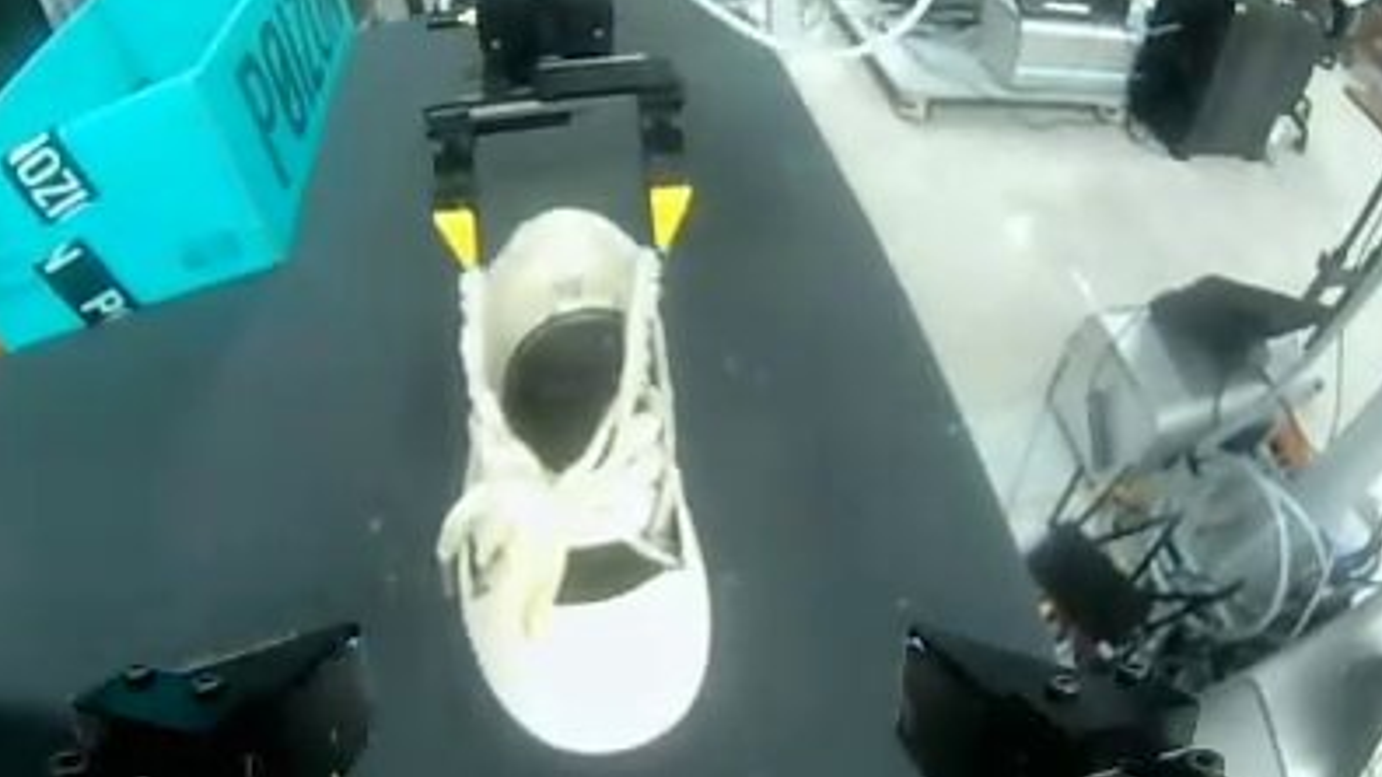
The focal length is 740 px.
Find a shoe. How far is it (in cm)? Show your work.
Position in the image: (565, 547)
Opposite edges: (459, 499), (678, 468)
Size in the image = √((678 − 459)² + (499 − 468)²) = 221 px
True size ≈ 7.9 cm
Distance from the camera = focal length × true size ÷ size in the image = 740 × 7.9 ÷ 221 = 26.5 cm
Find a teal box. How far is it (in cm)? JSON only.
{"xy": [138, 166], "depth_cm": 37.0}
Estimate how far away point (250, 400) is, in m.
0.393
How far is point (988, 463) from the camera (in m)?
1.050
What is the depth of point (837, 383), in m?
0.368
